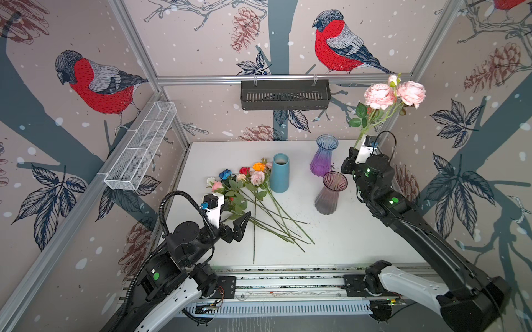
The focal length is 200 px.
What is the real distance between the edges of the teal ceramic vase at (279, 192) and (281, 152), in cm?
23.0
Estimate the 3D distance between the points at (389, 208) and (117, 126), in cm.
94.7
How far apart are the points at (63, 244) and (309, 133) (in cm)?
112.9
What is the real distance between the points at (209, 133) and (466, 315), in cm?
124.0
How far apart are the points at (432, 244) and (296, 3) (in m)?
0.897
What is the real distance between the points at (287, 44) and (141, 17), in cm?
59.4
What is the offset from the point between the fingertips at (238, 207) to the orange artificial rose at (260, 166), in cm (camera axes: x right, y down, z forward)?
4.4, -11.7, 42.3
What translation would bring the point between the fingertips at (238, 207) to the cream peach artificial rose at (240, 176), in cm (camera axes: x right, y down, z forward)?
-5.5, -6.6, 38.8
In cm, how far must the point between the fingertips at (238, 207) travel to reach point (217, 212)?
11.2
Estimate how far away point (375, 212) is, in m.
0.522
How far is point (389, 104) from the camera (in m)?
0.560
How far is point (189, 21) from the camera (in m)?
0.809
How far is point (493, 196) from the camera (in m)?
0.605
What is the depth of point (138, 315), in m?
0.440
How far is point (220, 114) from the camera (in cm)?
114.6
